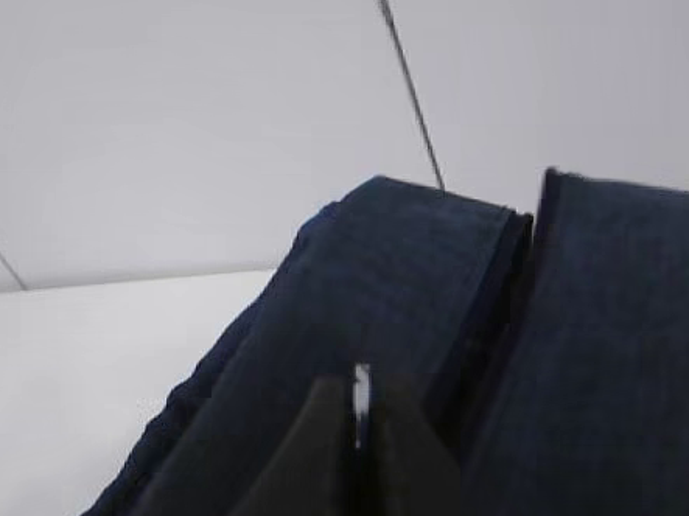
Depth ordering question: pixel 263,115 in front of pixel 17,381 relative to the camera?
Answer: yes
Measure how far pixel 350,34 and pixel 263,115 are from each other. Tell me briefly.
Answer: Straight-line distance, pixel 350,34 to pixel 263,115: 8.4 cm.
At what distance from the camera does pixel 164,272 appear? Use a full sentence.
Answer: In this image, the depth of pixel 164,272 is roughly 61.7 cm.
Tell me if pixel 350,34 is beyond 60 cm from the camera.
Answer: no
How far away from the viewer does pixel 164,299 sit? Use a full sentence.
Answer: The photo places pixel 164,299 at a depth of 56.7 cm.
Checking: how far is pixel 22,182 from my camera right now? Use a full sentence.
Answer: Measured from the camera, pixel 22,182 is 57.8 cm away.
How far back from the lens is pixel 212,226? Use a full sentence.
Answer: The photo places pixel 212,226 at a depth of 56.3 cm.
